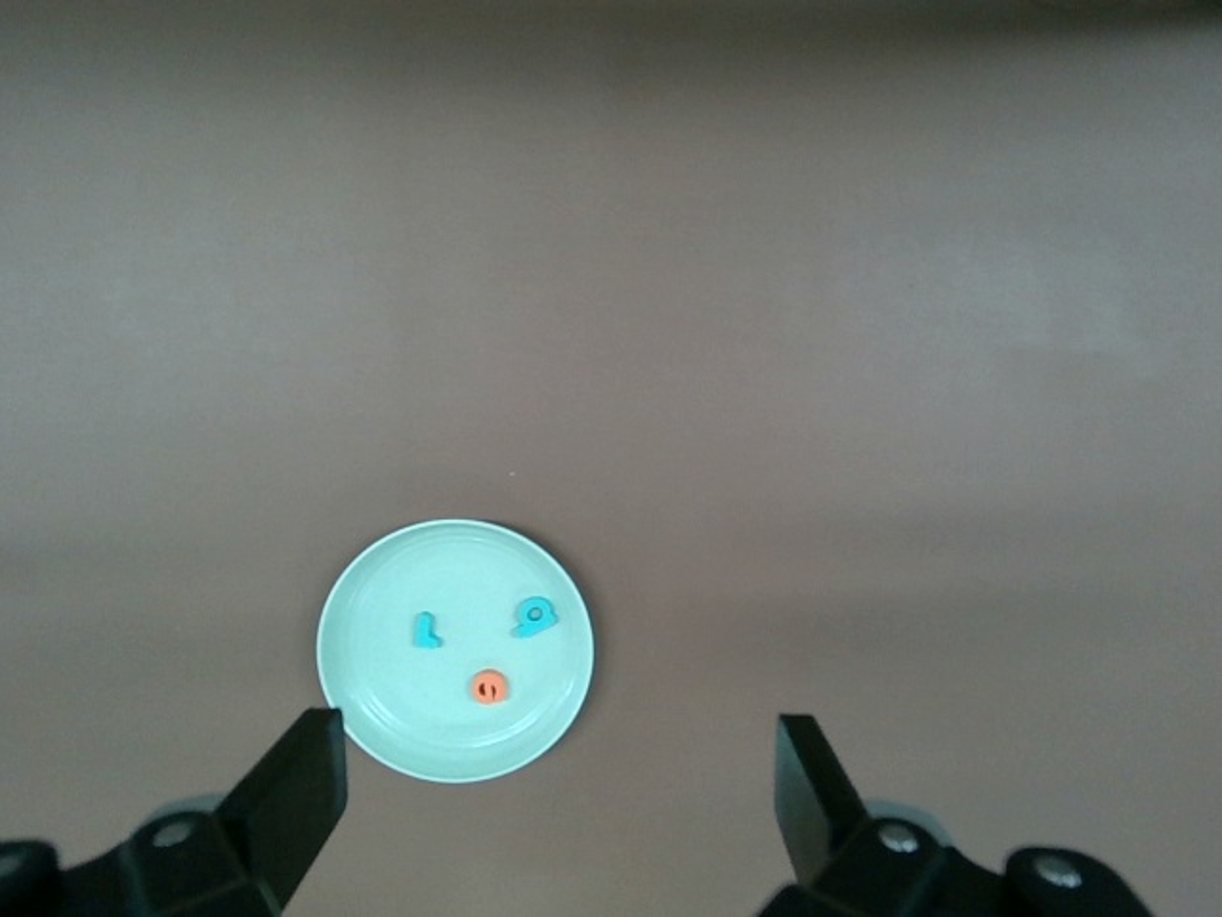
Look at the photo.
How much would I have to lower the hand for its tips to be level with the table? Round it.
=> About 39 centimetres
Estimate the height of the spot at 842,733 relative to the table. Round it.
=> About 0 centimetres
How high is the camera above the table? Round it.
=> About 54 centimetres
